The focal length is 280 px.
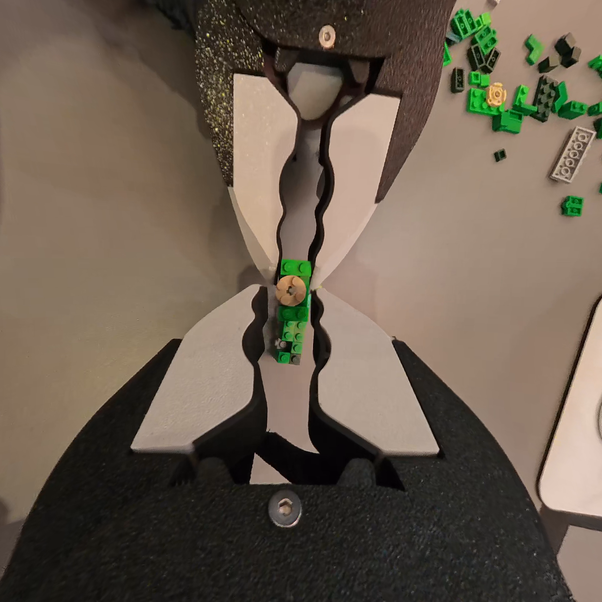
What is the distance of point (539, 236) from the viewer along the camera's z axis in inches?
10.42

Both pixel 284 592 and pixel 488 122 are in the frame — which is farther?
pixel 488 122

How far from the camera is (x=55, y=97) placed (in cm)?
16.5

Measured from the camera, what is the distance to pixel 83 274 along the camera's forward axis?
17.3 centimetres

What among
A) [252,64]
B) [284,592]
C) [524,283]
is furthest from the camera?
[524,283]

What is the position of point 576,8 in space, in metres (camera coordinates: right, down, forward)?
(0.228, -0.241, 0.258)

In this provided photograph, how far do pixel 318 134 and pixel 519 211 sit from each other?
18.7 cm

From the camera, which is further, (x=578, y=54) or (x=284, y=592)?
(x=578, y=54)

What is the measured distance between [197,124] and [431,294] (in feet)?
0.696

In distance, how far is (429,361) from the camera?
9.60 inches

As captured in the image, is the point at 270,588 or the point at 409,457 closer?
the point at 270,588

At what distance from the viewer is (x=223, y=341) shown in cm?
9.1

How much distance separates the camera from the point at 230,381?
77mm

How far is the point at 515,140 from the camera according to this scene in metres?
0.251

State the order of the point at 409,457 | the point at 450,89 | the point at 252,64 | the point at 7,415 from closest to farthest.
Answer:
the point at 409,457 < the point at 252,64 < the point at 7,415 < the point at 450,89

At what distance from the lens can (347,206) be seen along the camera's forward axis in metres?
0.136

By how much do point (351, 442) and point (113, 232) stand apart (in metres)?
0.188

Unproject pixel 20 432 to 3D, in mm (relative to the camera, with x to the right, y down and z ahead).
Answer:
(-177, 83, 167)

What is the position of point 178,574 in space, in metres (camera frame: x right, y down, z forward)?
(-0.018, 0.040, 0.039)

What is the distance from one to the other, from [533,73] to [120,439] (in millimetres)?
370

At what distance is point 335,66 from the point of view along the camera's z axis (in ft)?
0.409

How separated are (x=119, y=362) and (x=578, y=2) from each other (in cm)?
45.9

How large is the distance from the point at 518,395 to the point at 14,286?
1.318 feet
